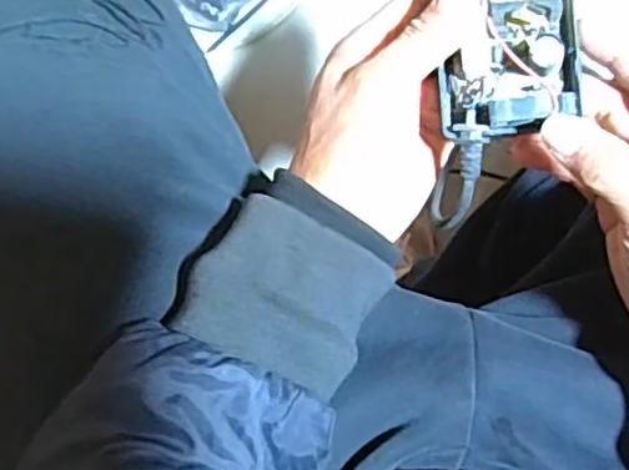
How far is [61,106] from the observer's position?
0.369 meters

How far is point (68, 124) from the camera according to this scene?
0.370m

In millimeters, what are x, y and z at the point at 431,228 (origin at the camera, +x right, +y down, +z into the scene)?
(124, -7, 795)

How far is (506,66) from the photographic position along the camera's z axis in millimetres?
371

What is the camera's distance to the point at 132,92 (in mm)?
382

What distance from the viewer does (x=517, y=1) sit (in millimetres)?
347

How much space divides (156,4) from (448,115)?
15.5 cm

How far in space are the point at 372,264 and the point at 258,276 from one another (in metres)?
0.056

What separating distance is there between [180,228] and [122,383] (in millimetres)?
83

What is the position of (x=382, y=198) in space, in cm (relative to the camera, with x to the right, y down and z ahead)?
(3.5, -1.8, 37.5)

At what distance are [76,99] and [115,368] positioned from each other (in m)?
0.122

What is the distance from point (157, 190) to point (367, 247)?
102 millimetres

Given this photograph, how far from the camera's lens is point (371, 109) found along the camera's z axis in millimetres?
349

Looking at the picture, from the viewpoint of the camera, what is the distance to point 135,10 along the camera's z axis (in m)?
0.388

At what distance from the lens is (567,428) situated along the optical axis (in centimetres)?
38.9

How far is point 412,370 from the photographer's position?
0.393 m

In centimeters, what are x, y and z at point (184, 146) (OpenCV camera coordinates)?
(-6.0, -4.3, 39.2)
